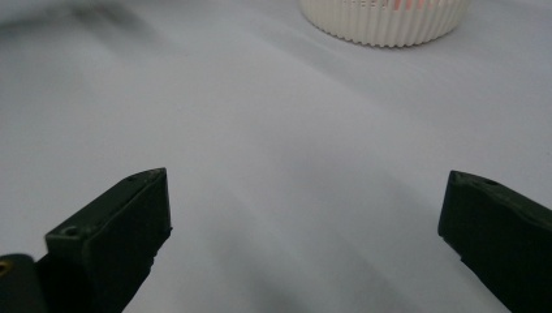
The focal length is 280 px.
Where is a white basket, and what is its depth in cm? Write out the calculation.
Position in the image: (392, 22)
Edge pixels: (314, 23), (457, 23)
Span in pixels = 457 − 314 = 143 px
Physical span ≈ 11.4 cm
Depth = focal length × physical span / span in pixels = 280 × 11.4 / 143 = 22.3 cm
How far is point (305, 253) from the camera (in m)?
0.13
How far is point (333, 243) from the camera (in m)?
0.13
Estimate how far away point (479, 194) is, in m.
0.07
